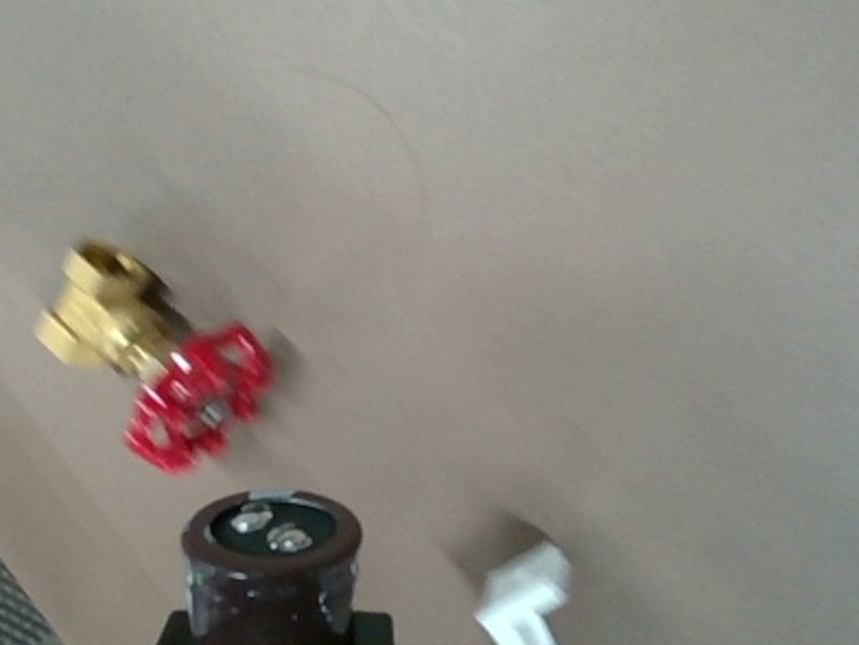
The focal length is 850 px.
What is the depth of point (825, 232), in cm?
22.3
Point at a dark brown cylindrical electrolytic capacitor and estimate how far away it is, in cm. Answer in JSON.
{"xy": [272, 556], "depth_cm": 13.3}
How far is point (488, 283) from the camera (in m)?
0.251
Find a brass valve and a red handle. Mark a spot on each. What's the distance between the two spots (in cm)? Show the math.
Brass valve: pixel (108, 322), depth ≈ 26.2 cm
Red handle: pixel (215, 381), depth ≈ 24.4 cm
Gap in the image plane ≈ 4.0 cm
Depth gap = 26.2 - 24.4 = 1.8 cm
Straight-line distance = sqrt(gap in the image plane^2 + depth gap^2) = sqrt(4.0^2 + 1.8^2) = 4.4 cm
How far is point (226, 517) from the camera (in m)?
0.147
